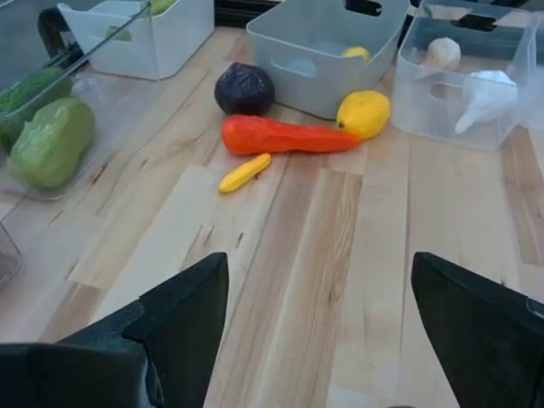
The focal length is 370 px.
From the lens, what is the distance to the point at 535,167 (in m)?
0.37

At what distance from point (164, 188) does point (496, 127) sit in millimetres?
345

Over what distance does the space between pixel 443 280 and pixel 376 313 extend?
195 mm

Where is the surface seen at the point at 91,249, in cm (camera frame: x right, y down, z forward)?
(-15.1, 3.8, 31.1)

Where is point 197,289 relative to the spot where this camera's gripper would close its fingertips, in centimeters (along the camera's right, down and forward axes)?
(-3.1, -0.1, -2.8)

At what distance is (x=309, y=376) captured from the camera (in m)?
0.24

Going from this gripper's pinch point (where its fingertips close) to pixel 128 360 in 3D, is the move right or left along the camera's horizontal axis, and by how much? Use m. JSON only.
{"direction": "left", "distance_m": 0.036}

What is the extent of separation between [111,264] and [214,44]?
15.41 inches

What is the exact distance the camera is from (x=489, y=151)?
38.6 centimetres

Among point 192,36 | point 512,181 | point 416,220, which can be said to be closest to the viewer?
point 416,220

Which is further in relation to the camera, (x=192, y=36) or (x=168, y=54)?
(x=192, y=36)

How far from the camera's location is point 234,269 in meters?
0.30

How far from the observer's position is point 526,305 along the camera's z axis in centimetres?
6.9

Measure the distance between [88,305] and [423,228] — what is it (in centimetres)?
27.9

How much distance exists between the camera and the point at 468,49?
0.51m

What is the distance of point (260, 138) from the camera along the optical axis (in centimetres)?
37.1

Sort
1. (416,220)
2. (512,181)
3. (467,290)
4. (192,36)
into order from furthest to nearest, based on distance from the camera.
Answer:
1. (192,36)
2. (512,181)
3. (416,220)
4. (467,290)

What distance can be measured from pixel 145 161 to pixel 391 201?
25.0cm

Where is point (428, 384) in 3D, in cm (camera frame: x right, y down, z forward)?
(10.3, 11.8, 23.3)

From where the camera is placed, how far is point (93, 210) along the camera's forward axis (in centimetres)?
34.1

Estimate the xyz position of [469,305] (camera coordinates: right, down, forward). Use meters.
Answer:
(0.042, 0.022, 0.076)

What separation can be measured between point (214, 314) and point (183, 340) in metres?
0.02

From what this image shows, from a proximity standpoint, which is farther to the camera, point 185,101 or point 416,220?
point 185,101

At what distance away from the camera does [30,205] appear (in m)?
0.35

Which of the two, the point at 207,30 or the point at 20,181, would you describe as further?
the point at 207,30

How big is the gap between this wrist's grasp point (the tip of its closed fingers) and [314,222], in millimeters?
218

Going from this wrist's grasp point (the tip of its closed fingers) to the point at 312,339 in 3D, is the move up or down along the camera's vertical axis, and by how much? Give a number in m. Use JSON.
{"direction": "down", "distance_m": 0.075}
